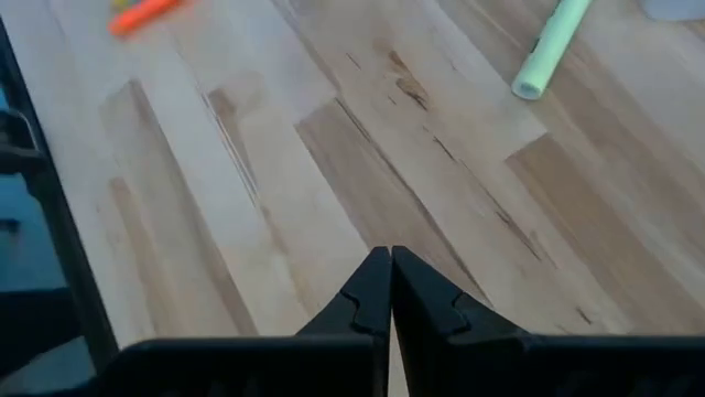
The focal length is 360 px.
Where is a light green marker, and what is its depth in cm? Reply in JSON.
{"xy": [540, 65], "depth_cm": 21.2}
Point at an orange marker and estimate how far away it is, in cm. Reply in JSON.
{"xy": [130, 17], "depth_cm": 29.6}
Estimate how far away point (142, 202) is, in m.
0.262
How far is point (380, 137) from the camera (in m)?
0.237
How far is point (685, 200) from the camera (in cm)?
19.5
